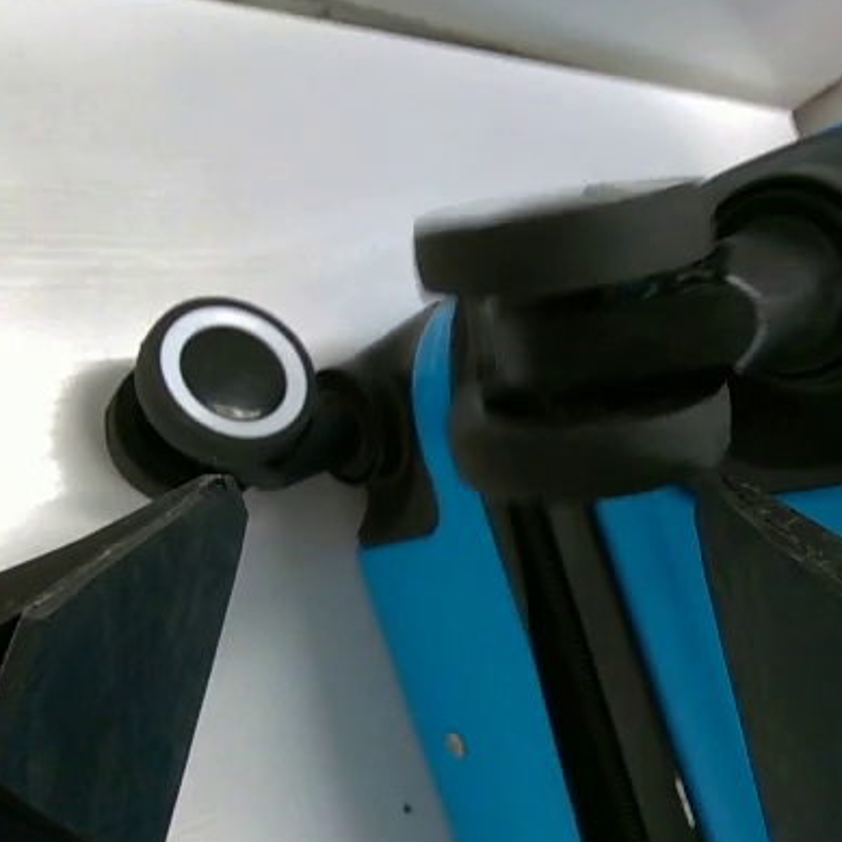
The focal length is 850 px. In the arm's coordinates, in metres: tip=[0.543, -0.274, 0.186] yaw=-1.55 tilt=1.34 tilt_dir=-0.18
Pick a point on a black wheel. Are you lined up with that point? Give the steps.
Black wheel: at (611, 234)
Spot straight below the gripper: (466, 491)
Error right in the picture ~ 0.000 m
Error up in the picture ~ 0.034 m
Picture right, in the arm's axes = (cos(yaw), sin(yaw)) = (cos(-1.55), sin(-1.55)) = (0.021, -1.000)
Picture up, in the arm's axes = (-sin(yaw), cos(yaw)) = (1.000, 0.021)
Move = error right * picture right + error up * picture up = 0.000 * (0.021, -1.000) + 0.034 * (1.000, 0.021) = (0.034, 0.001) m
Target = tip + move = (0.543, -0.274) + (0.034, 0.001) = (0.577, -0.273) m
Distance to move = sqrt(0.034**2 + 0.001**2) = 0.034 m
Lined up (within 0.02 m)? 0.034 >= 0.02, so no
